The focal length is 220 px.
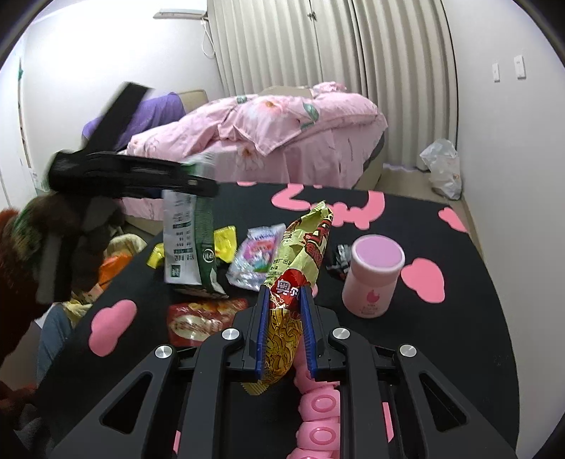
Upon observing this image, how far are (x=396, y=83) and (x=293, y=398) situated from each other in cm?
227.5

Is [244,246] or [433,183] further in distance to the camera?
[433,183]

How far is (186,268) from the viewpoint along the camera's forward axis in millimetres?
205

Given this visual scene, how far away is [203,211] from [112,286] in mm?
200

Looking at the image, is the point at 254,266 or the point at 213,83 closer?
the point at 254,266

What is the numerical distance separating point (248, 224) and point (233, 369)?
29.0 centimetres

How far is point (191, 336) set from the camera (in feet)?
0.539

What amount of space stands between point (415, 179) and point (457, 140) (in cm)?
61.5

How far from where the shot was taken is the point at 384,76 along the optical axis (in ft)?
4.991

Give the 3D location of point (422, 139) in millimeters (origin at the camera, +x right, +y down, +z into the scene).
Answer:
(1322, -867, 1650)

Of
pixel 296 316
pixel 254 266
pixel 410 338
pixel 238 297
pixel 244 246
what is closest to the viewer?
pixel 296 316

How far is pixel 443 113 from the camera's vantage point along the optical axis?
1.398 m

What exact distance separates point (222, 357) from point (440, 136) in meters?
2.294

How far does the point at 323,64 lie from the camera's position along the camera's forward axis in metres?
1.743

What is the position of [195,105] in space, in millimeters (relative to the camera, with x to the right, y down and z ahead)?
(-1021, -1470, 2157)

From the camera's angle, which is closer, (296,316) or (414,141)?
(296,316)

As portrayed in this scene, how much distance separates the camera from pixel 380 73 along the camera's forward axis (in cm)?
151.2

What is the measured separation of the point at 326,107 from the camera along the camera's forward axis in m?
0.549

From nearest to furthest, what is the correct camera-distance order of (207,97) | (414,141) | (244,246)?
1. (244,246)
2. (414,141)
3. (207,97)

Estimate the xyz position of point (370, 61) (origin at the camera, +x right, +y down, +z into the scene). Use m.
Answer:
(0.819, -1.589, 1.488)

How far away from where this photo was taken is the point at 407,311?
0.190m

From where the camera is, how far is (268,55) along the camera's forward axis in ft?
6.321

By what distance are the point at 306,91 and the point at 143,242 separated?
2.515 ft
